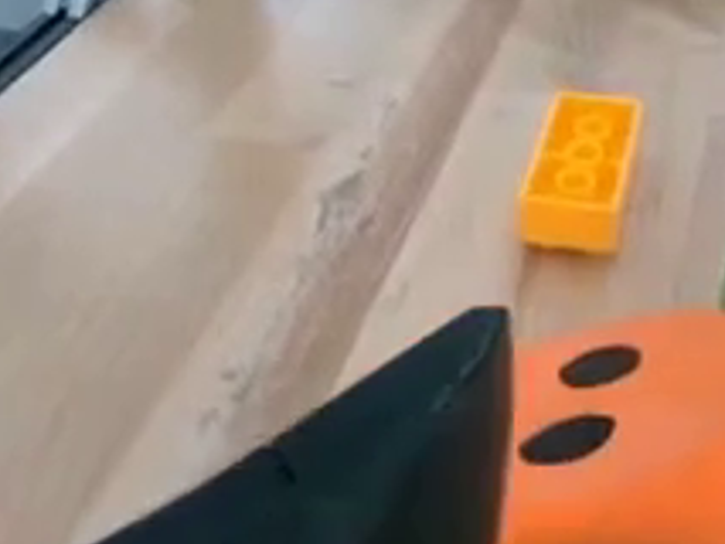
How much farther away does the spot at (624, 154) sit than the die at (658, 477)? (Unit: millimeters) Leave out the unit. 193
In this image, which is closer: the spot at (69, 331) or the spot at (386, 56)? spot at (69, 331)
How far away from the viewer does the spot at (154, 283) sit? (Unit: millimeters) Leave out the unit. 378
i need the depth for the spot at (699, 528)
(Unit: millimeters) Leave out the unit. 165
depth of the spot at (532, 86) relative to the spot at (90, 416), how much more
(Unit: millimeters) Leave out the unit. 100
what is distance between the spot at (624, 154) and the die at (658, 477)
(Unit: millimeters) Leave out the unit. 210
